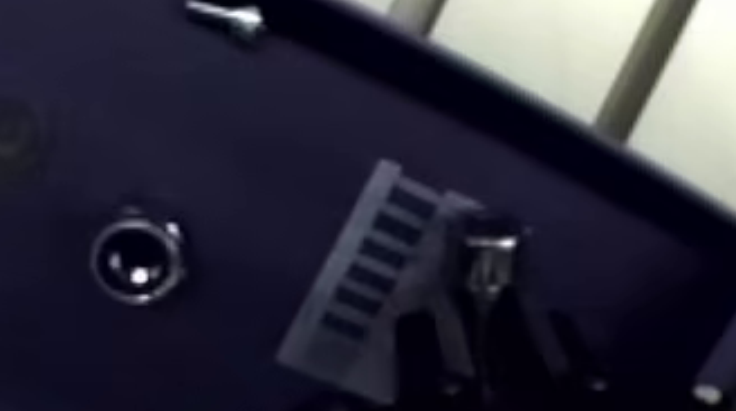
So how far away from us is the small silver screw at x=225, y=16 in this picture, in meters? 0.156 m.
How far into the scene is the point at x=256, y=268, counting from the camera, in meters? 0.177 m.
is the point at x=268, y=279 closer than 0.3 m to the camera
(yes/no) Yes.
